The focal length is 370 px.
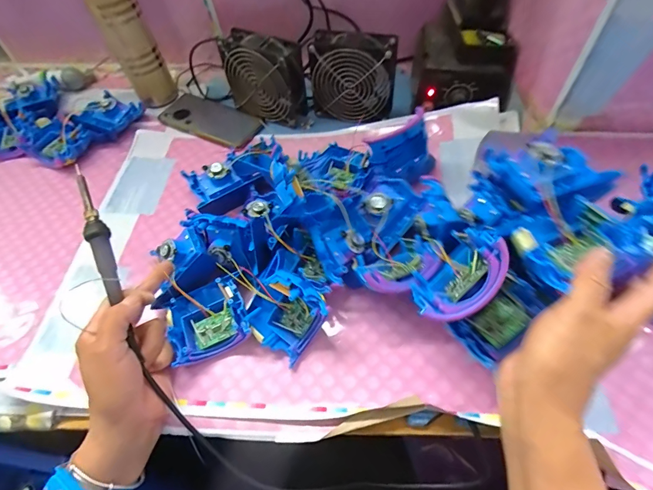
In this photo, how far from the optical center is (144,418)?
0.325m

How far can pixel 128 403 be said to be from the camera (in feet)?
1.023

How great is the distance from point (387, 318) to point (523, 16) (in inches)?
16.84

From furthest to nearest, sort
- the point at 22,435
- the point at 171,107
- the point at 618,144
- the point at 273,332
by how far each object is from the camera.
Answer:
the point at 171,107, the point at 22,435, the point at 618,144, the point at 273,332

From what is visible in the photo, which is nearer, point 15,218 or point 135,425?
point 135,425

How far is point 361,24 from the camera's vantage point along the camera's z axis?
61.5 centimetres

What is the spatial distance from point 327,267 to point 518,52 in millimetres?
389

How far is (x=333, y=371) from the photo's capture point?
374 mm

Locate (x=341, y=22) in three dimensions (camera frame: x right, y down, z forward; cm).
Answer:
(2.5, -37.0, 61.4)

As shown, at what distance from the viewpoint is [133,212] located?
504 mm

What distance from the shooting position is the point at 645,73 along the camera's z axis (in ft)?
1.217

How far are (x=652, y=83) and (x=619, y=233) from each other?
20.5 centimetres

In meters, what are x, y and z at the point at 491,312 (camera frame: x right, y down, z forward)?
(0.156, 0.063, 0.348)

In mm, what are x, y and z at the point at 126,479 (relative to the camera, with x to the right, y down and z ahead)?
(-174, 204, 322)

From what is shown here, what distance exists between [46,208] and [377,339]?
490 millimetres

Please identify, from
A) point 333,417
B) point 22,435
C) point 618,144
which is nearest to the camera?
point 333,417

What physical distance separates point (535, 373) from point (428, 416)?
129 mm

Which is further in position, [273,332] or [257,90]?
[257,90]

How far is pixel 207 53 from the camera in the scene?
672mm

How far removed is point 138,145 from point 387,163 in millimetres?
393

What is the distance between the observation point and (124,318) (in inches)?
13.21

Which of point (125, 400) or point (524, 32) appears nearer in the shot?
point (125, 400)

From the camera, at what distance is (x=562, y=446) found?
0.237 meters
